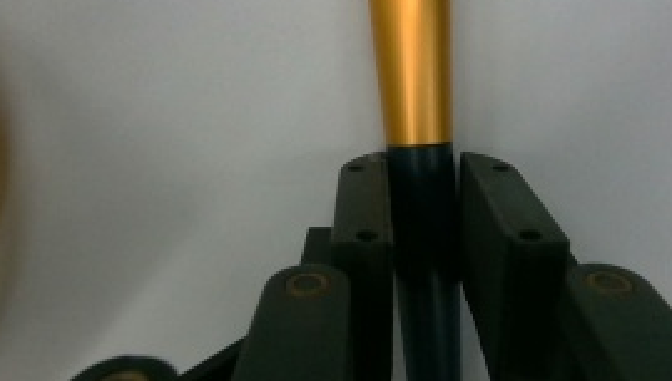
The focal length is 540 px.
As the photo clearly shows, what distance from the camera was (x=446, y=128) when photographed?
8.5cm

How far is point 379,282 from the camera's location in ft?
0.237

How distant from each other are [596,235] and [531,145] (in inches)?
0.94

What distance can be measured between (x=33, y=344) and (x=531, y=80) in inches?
4.68

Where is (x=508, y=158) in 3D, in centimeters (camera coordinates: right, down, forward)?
(3.6, -0.7, 10.8)

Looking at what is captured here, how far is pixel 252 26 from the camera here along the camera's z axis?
10.7 centimetres

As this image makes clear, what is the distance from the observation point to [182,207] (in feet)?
0.377

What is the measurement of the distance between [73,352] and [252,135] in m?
0.062

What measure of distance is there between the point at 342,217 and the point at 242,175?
0.138ft

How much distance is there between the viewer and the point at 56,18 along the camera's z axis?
0.357ft

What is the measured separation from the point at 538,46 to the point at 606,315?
2.42 inches

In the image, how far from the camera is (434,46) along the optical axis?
0.081 metres

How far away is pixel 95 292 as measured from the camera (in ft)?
0.392

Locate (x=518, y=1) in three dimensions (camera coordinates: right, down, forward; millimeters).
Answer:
(36, -37, 102)

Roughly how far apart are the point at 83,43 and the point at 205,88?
0.025 m

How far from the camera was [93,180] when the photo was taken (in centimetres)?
11.5

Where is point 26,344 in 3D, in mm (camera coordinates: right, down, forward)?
(-66, 33, 123)

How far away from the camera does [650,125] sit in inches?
4.13
